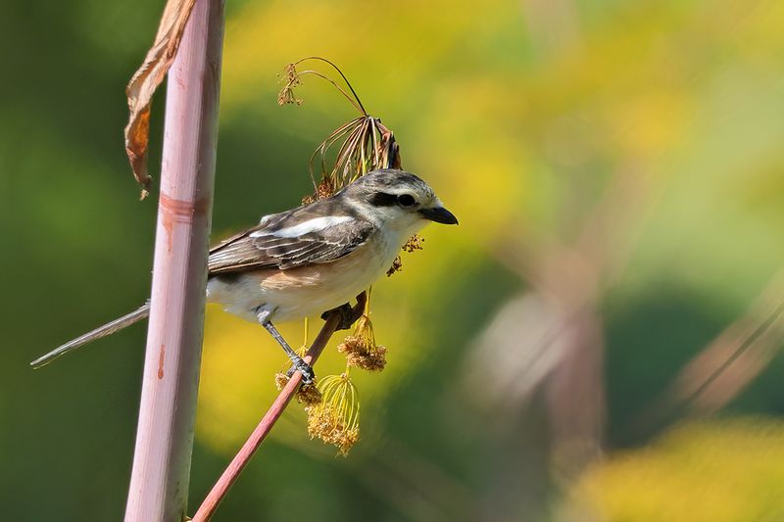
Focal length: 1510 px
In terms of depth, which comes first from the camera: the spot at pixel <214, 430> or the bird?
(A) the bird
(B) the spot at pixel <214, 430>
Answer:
A
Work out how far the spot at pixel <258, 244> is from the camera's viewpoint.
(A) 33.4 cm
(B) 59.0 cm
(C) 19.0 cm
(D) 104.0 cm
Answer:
B
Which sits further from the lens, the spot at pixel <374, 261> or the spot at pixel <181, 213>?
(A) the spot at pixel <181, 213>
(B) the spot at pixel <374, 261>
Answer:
B
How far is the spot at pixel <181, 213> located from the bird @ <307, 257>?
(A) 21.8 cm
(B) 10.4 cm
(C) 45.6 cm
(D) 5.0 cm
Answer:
A
